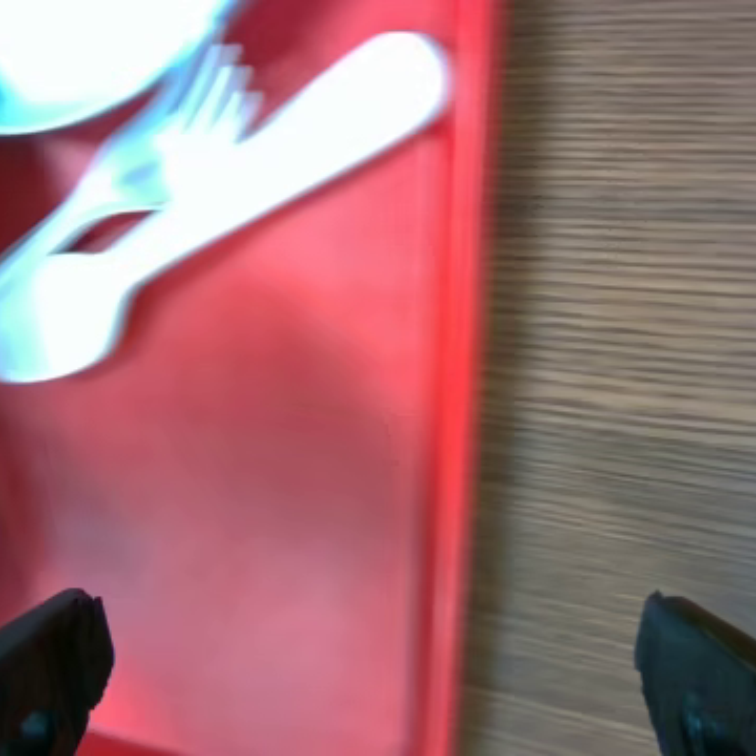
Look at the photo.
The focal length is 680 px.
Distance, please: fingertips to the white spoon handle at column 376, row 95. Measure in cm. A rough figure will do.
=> 12 cm
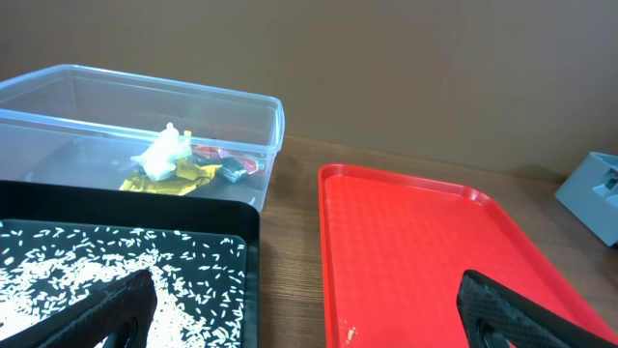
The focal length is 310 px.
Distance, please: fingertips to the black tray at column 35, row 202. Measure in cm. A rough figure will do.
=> 34 cm
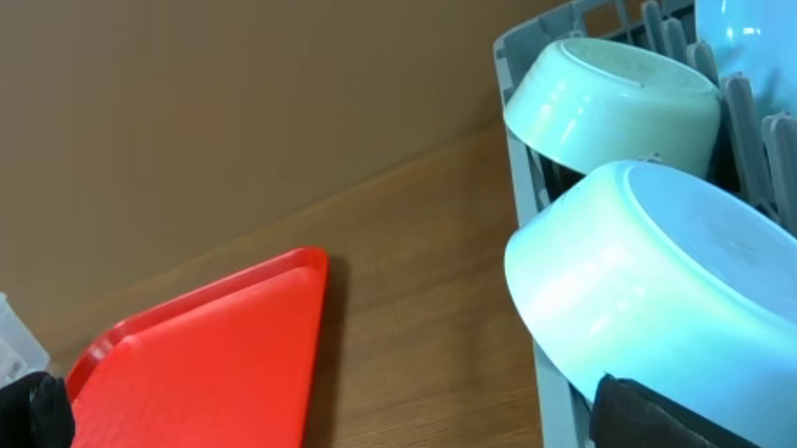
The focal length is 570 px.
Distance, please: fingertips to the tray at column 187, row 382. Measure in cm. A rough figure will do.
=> 42 cm
